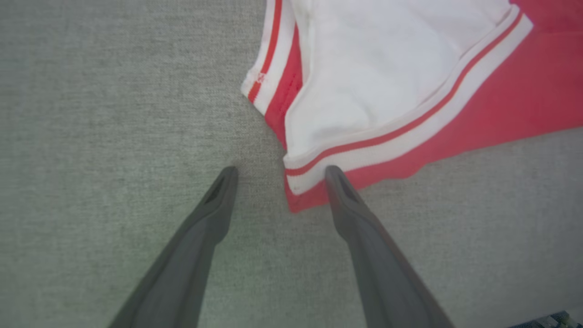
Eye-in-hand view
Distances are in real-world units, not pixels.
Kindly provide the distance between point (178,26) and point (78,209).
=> 10.3 centimeters
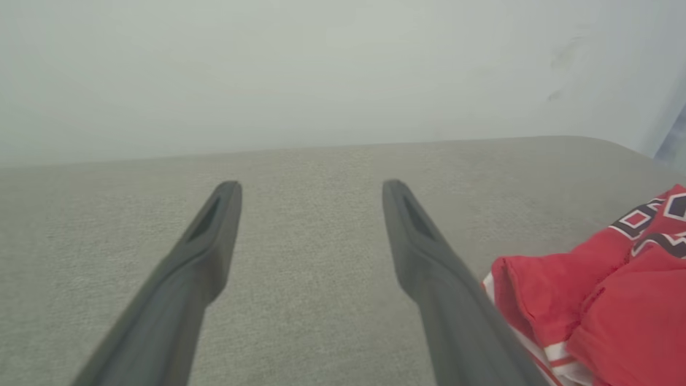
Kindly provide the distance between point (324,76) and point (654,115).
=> 92.3 centimeters
